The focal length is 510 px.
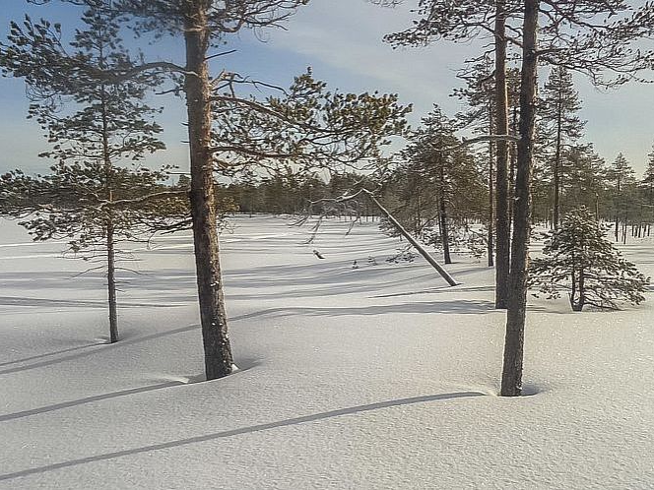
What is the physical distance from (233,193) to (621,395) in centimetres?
586

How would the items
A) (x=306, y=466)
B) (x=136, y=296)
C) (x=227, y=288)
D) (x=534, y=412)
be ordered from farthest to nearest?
(x=227, y=288), (x=136, y=296), (x=534, y=412), (x=306, y=466)

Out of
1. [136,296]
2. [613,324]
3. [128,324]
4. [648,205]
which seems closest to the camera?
[613,324]

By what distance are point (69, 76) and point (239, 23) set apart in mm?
2097

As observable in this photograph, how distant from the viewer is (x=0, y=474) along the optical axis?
3.89m

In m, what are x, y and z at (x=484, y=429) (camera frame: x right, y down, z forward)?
(1.28, 1.51, 4.19)

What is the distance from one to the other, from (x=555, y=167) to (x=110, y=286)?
2048 cm

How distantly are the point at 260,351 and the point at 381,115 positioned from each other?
357 centimetres

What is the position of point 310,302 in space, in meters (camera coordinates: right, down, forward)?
(-0.41, 1.45, 12.85)

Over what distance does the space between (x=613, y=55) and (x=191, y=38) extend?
4.87 m

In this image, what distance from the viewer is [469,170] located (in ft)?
68.0

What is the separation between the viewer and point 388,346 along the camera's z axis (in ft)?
23.1

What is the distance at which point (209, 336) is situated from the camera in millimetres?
6302

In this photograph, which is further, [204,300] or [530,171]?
[204,300]

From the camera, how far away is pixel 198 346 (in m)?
7.80

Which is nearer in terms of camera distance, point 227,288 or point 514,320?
point 514,320

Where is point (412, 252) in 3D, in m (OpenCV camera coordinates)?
(5.11, 0.45, 30.79)

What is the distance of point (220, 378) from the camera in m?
6.14

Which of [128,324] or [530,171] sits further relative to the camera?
[128,324]

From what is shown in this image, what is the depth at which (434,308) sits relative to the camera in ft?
34.2

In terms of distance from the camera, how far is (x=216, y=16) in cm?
610

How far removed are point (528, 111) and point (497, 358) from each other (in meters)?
3.09

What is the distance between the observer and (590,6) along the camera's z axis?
560 centimetres
